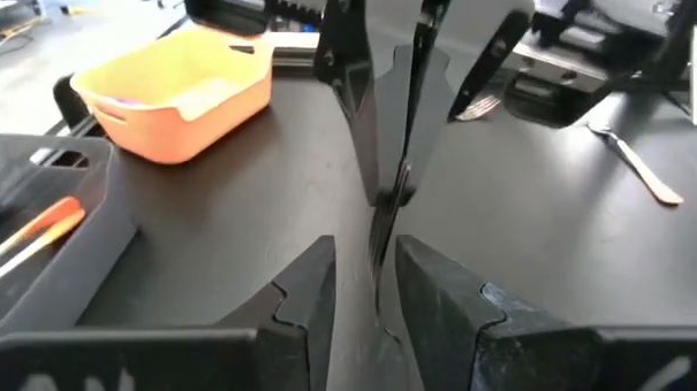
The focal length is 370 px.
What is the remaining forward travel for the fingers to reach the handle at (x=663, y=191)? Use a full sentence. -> Along where the gripper points, the separation between its tips and the handle at (x=663, y=191) is 23.8 cm.
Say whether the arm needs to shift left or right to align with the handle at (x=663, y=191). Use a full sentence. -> In the photo, the handle at (x=663, y=191) is found to the right of the gripper.
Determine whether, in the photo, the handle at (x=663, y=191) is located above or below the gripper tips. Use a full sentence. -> In the photo, the handle at (x=663, y=191) is above the gripper tips.
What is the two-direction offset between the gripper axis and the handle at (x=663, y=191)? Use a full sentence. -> It's 30.8 cm to the right and 6.9 cm down in the gripper's frame.
